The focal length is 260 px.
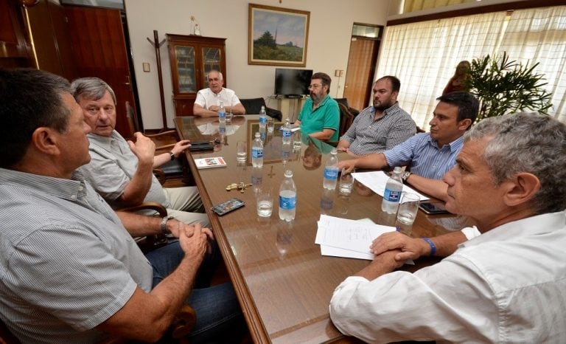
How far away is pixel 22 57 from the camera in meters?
2.34

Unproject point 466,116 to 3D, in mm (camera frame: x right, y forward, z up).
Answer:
(1116, 1587, 339)

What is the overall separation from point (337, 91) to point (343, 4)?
1.69 metres

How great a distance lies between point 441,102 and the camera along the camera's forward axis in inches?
65.6

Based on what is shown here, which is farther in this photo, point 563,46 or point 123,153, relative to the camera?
point 563,46

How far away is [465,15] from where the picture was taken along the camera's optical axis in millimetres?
4070

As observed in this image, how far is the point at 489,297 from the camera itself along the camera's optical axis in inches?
18.9

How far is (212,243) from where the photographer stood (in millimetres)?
1337

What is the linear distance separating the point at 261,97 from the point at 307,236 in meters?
4.53

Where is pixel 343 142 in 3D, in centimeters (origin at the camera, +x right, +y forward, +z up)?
(62, 267, 30)

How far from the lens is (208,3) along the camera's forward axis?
442cm

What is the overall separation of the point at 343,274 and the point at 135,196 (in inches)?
44.4

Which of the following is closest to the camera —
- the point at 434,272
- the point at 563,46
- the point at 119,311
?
the point at 434,272

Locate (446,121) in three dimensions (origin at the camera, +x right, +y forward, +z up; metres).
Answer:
(1.01, 1.62, 0.31)

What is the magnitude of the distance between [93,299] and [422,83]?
557cm

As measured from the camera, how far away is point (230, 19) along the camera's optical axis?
4.62 metres

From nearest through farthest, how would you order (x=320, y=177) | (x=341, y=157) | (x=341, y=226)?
(x=341, y=226) → (x=320, y=177) → (x=341, y=157)

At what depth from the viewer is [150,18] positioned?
4227 millimetres

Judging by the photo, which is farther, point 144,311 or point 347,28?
point 347,28

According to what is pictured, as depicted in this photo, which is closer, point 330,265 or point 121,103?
point 330,265

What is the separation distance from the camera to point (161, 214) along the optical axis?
143 cm

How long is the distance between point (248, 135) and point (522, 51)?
13.2 feet

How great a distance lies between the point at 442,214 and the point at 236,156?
1256mm
